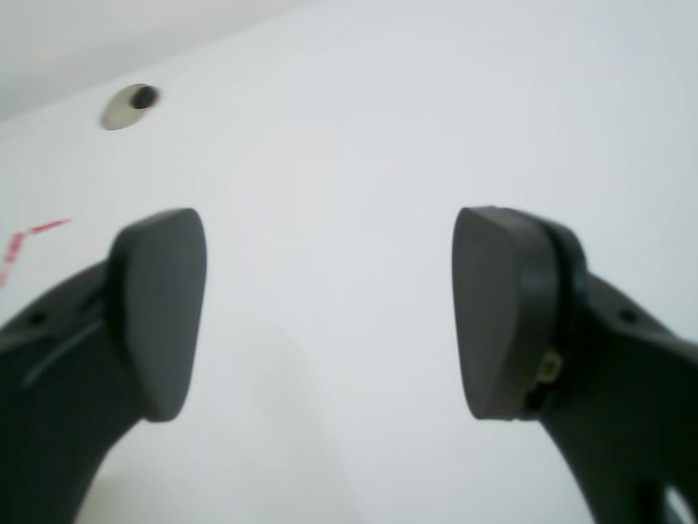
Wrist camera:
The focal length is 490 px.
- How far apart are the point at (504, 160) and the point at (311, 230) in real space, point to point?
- 11.9cm
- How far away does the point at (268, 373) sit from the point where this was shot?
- 24.3cm
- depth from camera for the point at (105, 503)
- 22.4cm
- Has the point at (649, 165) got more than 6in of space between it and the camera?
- yes
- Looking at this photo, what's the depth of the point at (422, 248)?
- 26.4cm
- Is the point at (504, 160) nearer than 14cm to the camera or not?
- no
